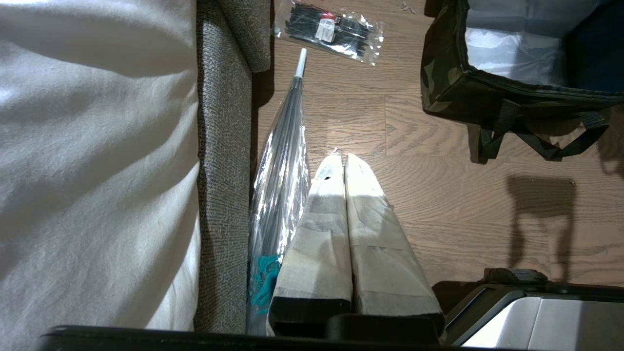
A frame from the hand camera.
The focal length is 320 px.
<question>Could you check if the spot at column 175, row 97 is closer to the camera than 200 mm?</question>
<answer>no</answer>
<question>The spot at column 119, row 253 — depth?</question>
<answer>From the viewpoint of this photo, the spot at column 119, row 253 is 194 mm away.</answer>
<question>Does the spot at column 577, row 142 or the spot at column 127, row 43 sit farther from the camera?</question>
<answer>Checking the spot at column 577, row 142 against the spot at column 127, row 43, the farther from the camera turns out to be the spot at column 577, row 142.</answer>
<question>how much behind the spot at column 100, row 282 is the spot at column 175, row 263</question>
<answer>The depth of the spot at column 175, row 263 minus the depth of the spot at column 100, row 282 comes out to 83 mm.</answer>
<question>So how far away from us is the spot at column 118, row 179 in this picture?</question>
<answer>The spot at column 118, row 179 lies at roughly 195 mm from the camera.</answer>
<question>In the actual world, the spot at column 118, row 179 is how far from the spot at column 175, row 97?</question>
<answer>Taking depth into account, the spot at column 118, row 179 and the spot at column 175, row 97 are 102 mm apart.</answer>
